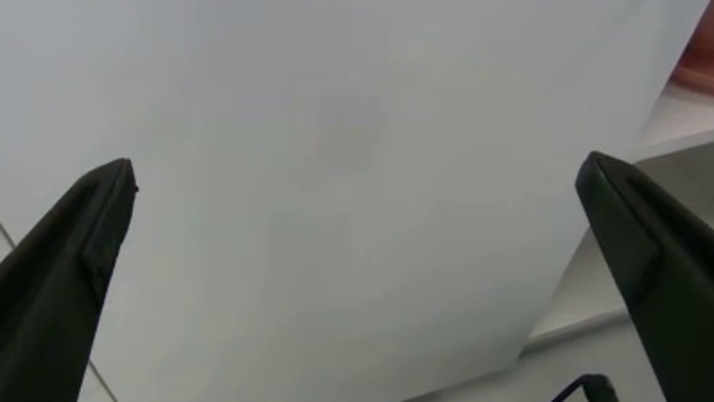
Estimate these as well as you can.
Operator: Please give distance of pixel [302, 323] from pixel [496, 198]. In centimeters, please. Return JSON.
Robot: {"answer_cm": 15.2}
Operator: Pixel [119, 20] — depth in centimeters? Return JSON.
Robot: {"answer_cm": 19.2}
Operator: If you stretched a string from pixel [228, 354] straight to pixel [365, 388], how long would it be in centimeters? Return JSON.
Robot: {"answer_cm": 18.1}
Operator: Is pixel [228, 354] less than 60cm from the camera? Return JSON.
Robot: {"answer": true}
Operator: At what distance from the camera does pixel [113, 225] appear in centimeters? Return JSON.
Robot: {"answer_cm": 11.6}
